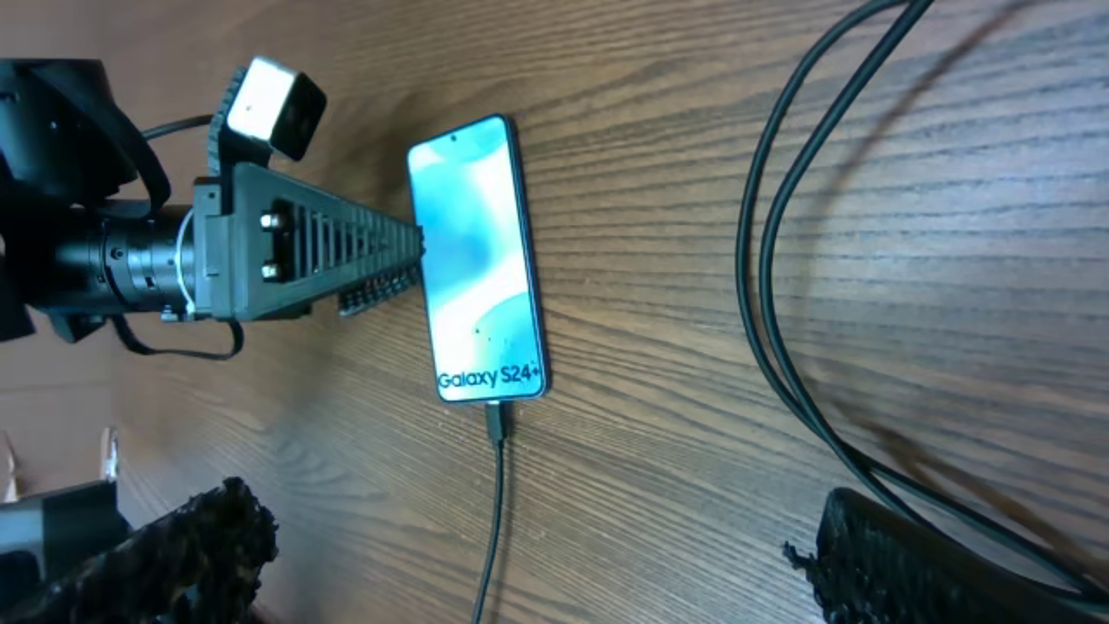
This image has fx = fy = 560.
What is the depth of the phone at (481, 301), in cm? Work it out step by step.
Physical span ≈ 15.9 cm
Endpoints: (459, 128), (495, 400)
Span in pixels = √((495 − 459)² + (400 − 128)²) = 274 px
Depth = focal length × physical span / span in pixels = 560 × 15.9 / 274 = 32.5 cm
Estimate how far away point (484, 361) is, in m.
0.328
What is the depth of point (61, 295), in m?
0.273
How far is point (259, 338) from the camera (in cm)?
52.3
